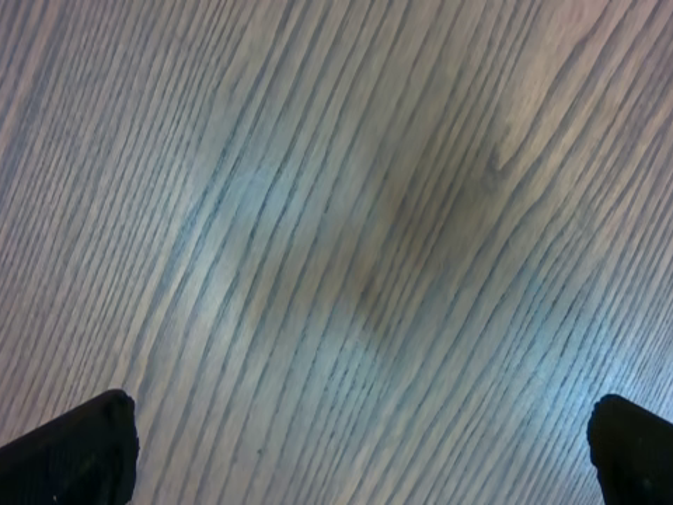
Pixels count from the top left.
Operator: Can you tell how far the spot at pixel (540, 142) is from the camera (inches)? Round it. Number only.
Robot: 8
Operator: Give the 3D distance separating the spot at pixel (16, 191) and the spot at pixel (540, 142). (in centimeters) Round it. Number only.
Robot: 24
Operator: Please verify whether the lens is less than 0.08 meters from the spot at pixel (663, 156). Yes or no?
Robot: No.
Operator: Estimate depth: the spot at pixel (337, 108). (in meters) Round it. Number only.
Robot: 0.21
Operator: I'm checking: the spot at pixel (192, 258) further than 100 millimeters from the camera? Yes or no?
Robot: Yes.
